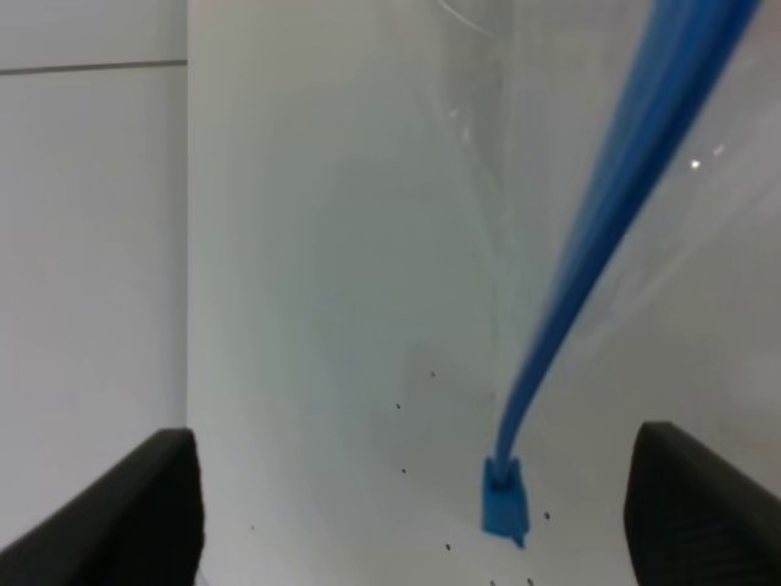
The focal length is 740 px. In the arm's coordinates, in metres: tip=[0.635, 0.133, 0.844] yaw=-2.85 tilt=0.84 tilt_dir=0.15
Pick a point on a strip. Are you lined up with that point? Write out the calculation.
Strip: pixel (586, 270)
Spot straight below the gripper: (683, 347)
Error right in the picture ≈ -0.032 m
Error up in the picture ≈ 0.013 m
Picture right, in the arm's axes = (cos(yaw), sin(yaw)) = (cos(-2.85), sin(-2.85)) = (-0.958, -0.287)
Picture up, in the arm's axes = (-sin(yaw), cos(yaw)) = (0.287, -0.958)
Move = error right × picture right + error up × picture up = -0.032 × (-0.958, -0.287) + 0.013 × (0.287, -0.958) = (0.034, -0.003) m
Goal = tip + move = (0.635, 0.133) + (0.034, -0.003) = (0.669, 0.130) m
Length of the move = √(0.034² + (-0.003)²) = 0.034 m
Lined up (within 0.02 m)? 0.034 ≥ 0.02, so no
